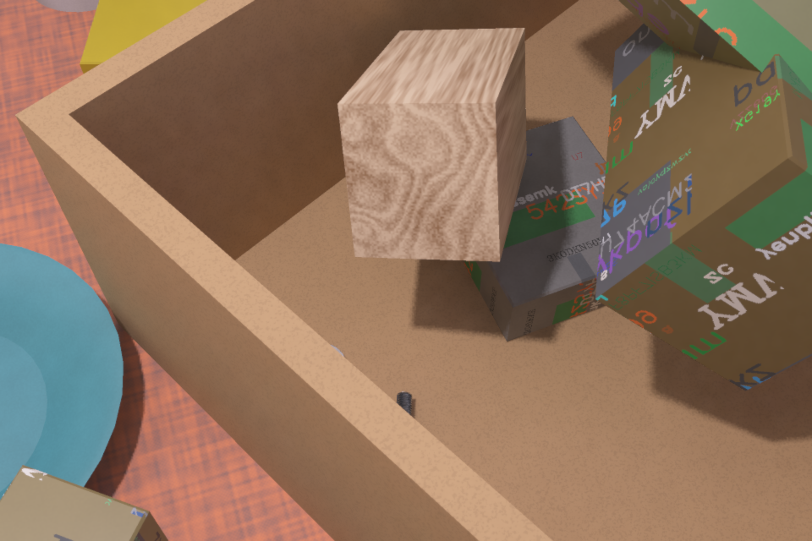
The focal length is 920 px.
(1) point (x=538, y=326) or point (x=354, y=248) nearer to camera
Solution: point (x=354, y=248)
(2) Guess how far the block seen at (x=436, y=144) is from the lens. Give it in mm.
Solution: 286 mm
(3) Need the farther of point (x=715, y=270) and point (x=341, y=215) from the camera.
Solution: point (x=341, y=215)
